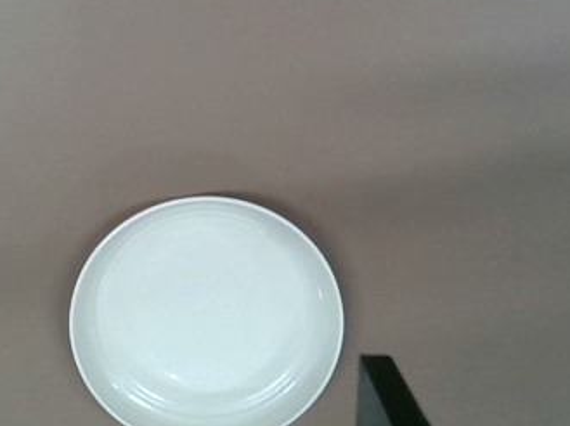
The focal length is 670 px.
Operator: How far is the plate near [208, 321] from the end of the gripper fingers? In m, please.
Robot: Looks like 0.354 metres.
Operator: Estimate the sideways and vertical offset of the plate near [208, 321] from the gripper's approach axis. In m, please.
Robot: It's 0.013 metres to the right and 0.127 metres down.
